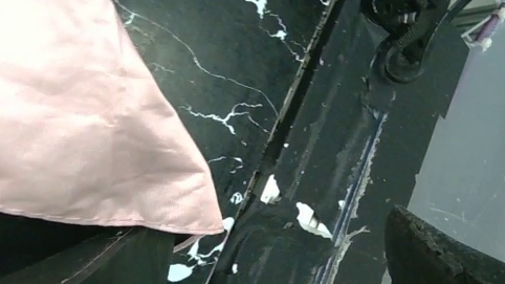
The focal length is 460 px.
Is the pink fabric at pixel <12, 116> further left than the gripper is?
(1) No
(2) Yes

(2)

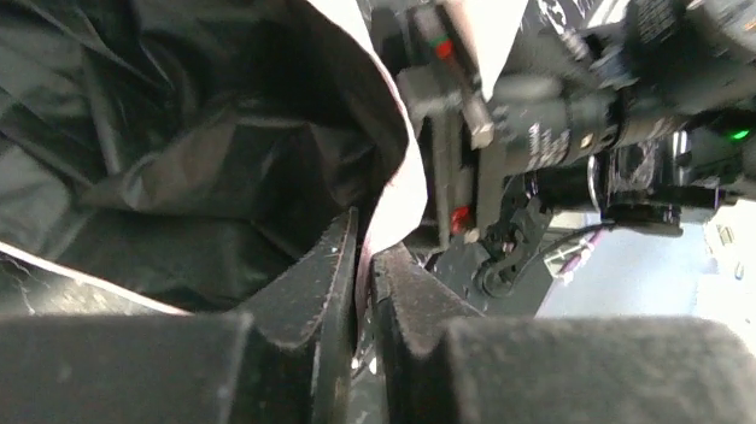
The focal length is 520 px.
Is the black fabric at pixel <181, 122> further left than the gripper is?
(1) No
(2) Yes

(2)

